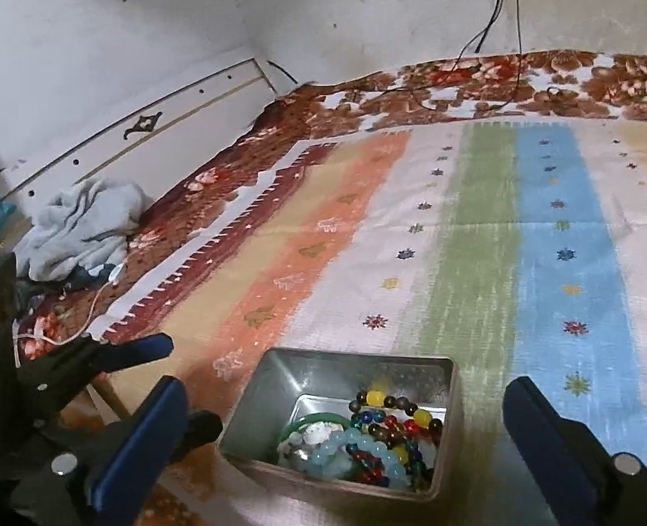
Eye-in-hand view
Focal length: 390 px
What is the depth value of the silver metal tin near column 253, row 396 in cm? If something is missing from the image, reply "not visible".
27.3

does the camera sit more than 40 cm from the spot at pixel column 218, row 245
yes

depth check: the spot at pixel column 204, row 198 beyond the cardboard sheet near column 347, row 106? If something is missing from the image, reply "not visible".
not visible

